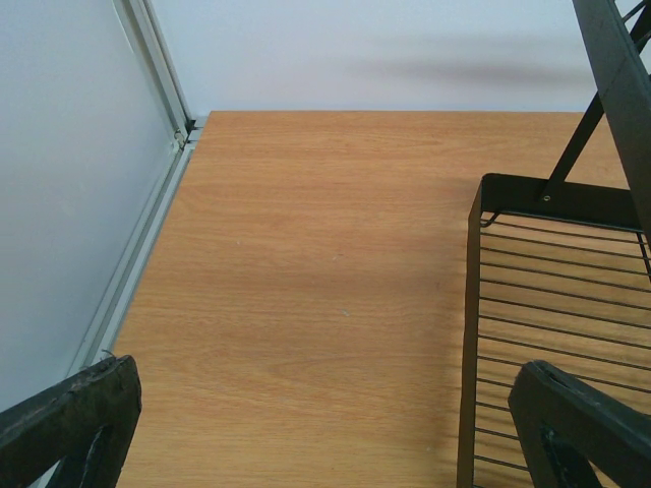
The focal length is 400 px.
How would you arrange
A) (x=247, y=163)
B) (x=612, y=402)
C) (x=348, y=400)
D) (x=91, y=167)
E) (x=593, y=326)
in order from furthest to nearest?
1. (x=247, y=163)
2. (x=91, y=167)
3. (x=593, y=326)
4. (x=348, y=400)
5. (x=612, y=402)

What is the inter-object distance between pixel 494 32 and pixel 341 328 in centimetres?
37.9

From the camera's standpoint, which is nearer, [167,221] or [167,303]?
[167,303]

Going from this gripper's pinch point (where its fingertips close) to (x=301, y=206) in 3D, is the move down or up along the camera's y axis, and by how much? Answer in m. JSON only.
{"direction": "up", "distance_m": 0.071}

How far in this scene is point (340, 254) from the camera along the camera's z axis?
1.305 ft

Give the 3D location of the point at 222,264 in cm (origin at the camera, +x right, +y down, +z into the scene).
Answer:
(-10.0, 2.4, 39.7)

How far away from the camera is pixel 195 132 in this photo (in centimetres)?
55.4

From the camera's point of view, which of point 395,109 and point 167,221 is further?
point 395,109

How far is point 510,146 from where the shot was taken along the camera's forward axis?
0.482m

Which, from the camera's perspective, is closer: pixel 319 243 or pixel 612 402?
pixel 612 402

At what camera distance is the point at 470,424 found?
258 mm

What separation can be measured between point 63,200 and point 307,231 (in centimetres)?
23.6

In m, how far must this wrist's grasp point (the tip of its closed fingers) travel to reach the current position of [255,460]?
0.236

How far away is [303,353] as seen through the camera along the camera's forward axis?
337 mm

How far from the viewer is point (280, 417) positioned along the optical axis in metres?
0.306

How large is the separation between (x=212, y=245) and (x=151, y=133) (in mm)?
208

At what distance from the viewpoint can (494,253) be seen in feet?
1.265

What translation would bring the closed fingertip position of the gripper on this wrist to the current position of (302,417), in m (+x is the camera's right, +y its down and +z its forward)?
(-0.016, 0.102, 0.210)

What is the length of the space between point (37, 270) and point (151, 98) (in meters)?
0.270

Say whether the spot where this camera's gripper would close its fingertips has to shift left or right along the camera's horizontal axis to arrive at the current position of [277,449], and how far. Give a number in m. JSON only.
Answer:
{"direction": "left", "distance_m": 0.034}

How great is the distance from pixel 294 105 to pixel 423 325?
0.357 m

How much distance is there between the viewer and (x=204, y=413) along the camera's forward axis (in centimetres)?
31.1

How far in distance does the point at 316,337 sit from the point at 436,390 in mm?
106

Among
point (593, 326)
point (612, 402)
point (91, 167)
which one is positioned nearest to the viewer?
point (612, 402)

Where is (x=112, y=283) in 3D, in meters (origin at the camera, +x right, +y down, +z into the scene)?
(-0.234, 0.047, 0.442)

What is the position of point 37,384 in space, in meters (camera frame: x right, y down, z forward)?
(-0.253, 0.128, 0.350)

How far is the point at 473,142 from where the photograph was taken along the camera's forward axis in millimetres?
491
